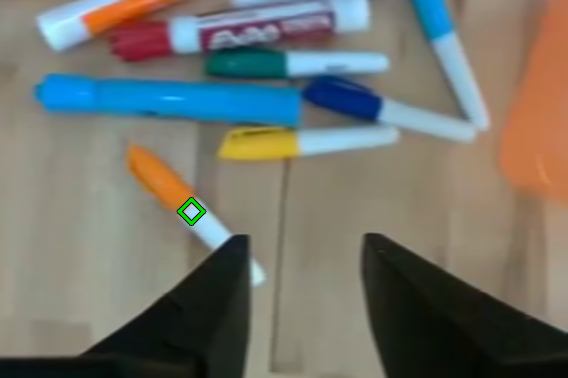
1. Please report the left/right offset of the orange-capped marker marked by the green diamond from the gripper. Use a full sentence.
Seen from the wrist camera, the orange-capped marker marked by the green diamond is offset from the fingertips by 4.8 cm left.
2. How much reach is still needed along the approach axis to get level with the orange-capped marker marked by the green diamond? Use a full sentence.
Along where the gripper points, the separation between its tips and the orange-capped marker marked by the green diamond is 10.4 cm.
